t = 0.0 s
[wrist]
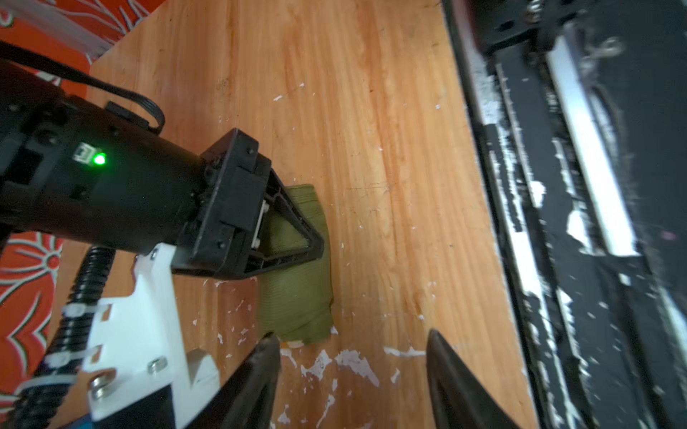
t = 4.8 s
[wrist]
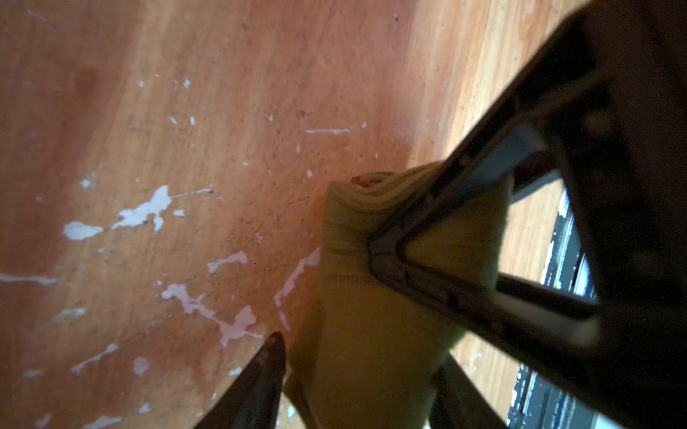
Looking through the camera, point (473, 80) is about 14 cm away.
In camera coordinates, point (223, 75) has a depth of 9 cm.
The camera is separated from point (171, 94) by 9 cm.
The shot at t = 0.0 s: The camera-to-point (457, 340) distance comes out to 16 cm.
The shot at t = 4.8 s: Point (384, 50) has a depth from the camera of 12 cm.
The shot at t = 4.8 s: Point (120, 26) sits 8 cm from the camera.
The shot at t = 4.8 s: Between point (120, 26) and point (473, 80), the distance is 16 cm.
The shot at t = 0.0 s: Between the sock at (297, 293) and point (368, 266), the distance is 6 cm.
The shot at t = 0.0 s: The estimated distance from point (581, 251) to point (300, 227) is 18 cm.
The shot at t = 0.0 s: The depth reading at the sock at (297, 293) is 17 cm.
